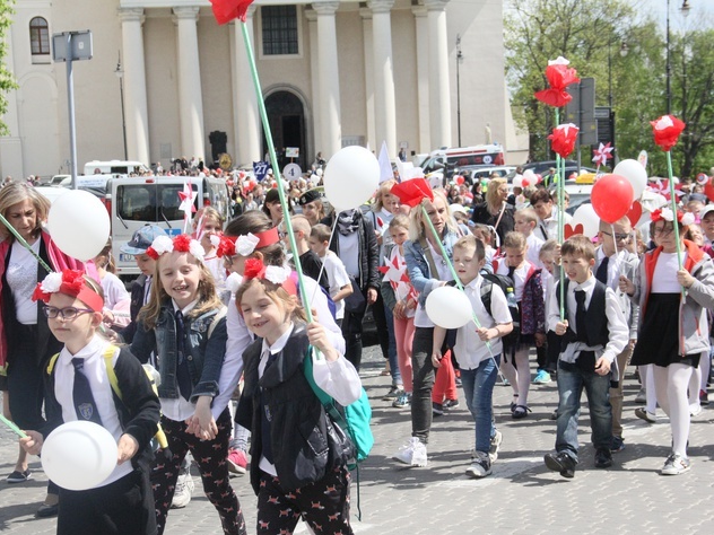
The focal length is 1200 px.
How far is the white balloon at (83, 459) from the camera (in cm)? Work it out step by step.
Endpoints: (40, 455), (118, 455)
Physical size ≈ 26.8 cm
Apparent size = 118 - 40 = 78 px
Distance = focal length × physical size / apparent size = 1200 × 26.8 / 78 = 412.3 cm
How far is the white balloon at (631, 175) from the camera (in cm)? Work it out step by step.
Endpoints: (615, 165), (641, 197)
Physical size ≈ 31.4 cm
Apparent size = √((641 - 615)² + (197 - 165)²) = 41 px
Distance = focal length × physical size / apparent size = 1200 × 31.4 / 41 = 919.0 cm
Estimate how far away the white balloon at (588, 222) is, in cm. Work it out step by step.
Endpoints: (576, 209), (597, 232)
Physical size ≈ 27.0 cm
Apparent size = √((597 - 576)² + (232 - 209)²) = 31 px
Distance = focal length × physical size / apparent size = 1200 × 27.0 / 31 = 1045.2 cm
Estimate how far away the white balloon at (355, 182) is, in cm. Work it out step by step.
Endpoints: (351, 145), (351, 209)
Physical size ≈ 29.5 cm
Apparent size = 209 - 145 = 64 px
Distance = focal length × physical size / apparent size = 1200 × 29.5 / 64 = 553.1 cm
